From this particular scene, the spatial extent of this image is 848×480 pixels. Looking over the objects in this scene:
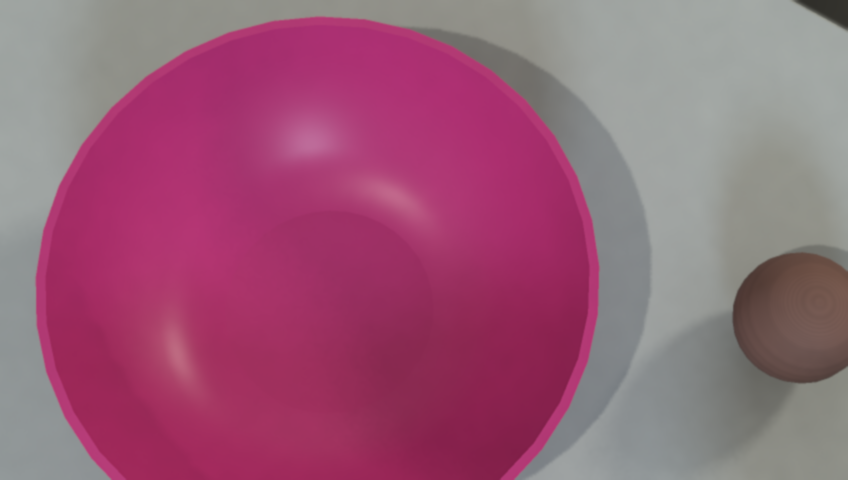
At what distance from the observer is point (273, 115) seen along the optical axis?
426 millimetres

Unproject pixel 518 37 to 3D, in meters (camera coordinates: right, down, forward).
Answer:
(0.035, -0.075, 0.461)

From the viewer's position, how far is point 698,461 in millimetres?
416

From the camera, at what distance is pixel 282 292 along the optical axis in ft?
1.406

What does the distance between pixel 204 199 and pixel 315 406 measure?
0.081 meters

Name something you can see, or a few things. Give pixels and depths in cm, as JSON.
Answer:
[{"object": "ball", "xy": [794, 317], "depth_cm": 38.8}]

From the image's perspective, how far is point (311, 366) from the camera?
0.421 meters

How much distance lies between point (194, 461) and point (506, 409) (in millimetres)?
100

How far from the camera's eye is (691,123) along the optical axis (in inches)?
17.74

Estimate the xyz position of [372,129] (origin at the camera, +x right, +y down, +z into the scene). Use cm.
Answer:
(-1.8, -3.8, 43.0)

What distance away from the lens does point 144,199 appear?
41.5cm

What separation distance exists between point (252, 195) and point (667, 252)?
0.481ft

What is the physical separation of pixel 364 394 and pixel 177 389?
0.202ft

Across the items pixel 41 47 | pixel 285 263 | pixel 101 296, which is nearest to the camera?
pixel 101 296

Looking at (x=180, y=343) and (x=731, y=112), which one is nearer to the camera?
(x=180, y=343)

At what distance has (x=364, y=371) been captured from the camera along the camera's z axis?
42.1cm

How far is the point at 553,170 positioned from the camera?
1.291ft

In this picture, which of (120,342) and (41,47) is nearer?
(120,342)
